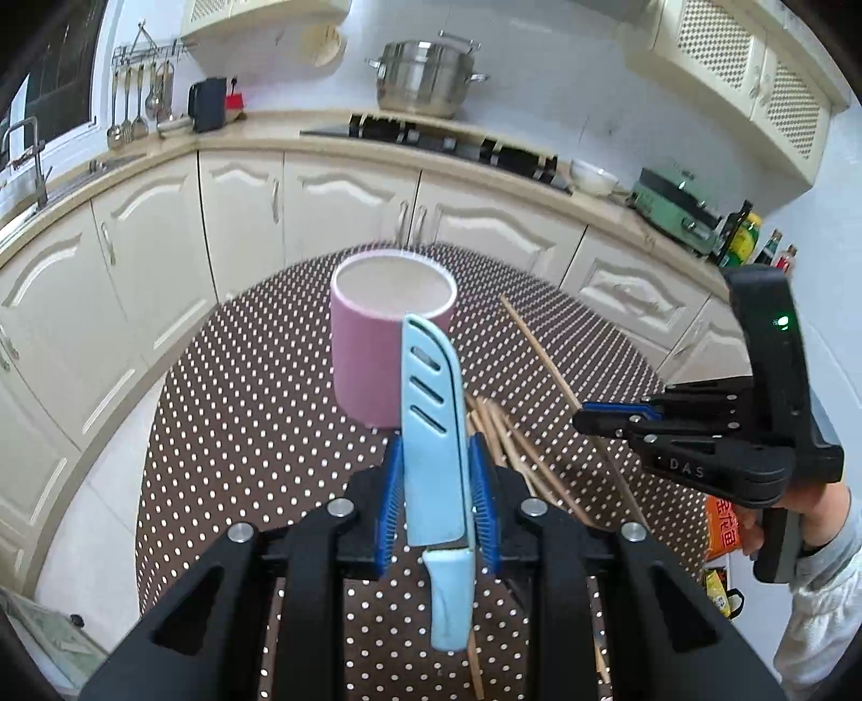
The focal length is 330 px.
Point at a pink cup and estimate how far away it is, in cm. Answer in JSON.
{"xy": [381, 286], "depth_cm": 23.6}
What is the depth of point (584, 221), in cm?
64.6
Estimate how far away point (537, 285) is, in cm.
46.8
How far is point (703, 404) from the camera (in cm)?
15.6
